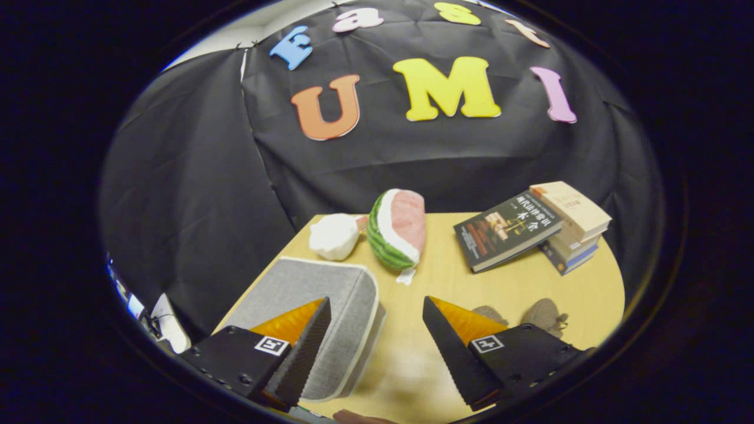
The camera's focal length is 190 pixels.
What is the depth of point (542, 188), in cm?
42.3
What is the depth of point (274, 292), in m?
0.237
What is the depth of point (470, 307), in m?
0.305
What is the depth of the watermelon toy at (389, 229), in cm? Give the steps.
Physical span: about 13.9 cm
Endpoints: (367, 229), (425, 229)
Span in pixels = 425 - 367 = 58 px
Distance = focal length * physical span / span in pixels = 190 * 13.9 / 58 = 45.5 cm
